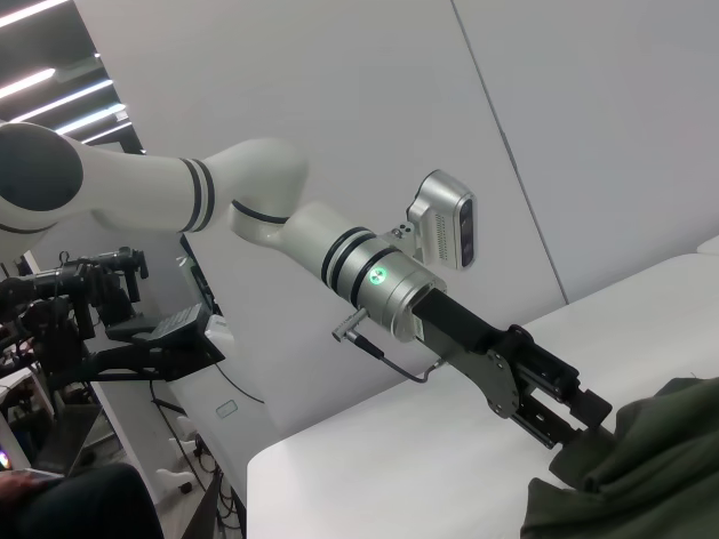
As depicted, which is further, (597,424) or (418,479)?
(418,479)

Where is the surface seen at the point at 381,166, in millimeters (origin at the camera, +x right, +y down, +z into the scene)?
(26, -125, 837)

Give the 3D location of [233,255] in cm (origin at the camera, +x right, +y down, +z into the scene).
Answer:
(-14.9, -1.7, 82.2)

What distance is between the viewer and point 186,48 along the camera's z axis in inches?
30.86

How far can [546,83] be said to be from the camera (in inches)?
33.69

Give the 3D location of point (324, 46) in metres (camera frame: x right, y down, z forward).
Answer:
(-0.041, -0.259, 0.807)

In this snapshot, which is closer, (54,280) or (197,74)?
(197,74)

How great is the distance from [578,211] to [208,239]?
46.4 cm

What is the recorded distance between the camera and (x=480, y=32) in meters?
0.83

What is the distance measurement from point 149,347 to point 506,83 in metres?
1.23

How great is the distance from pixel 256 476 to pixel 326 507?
0.546ft

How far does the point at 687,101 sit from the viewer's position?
88.6cm

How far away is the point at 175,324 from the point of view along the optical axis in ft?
6.14

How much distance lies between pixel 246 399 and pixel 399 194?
1.11 meters

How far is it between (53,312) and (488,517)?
1.27 m

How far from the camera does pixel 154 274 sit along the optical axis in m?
4.42

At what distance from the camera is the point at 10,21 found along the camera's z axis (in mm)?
4775

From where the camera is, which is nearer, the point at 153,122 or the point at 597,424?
the point at 597,424

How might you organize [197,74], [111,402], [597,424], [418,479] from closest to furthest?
[597,424], [418,479], [197,74], [111,402]

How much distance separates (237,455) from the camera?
1.83m

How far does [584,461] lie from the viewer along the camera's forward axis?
466mm

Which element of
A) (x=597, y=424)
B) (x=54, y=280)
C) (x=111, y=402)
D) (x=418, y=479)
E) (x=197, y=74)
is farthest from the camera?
(x=111, y=402)

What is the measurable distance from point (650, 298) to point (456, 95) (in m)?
0.33
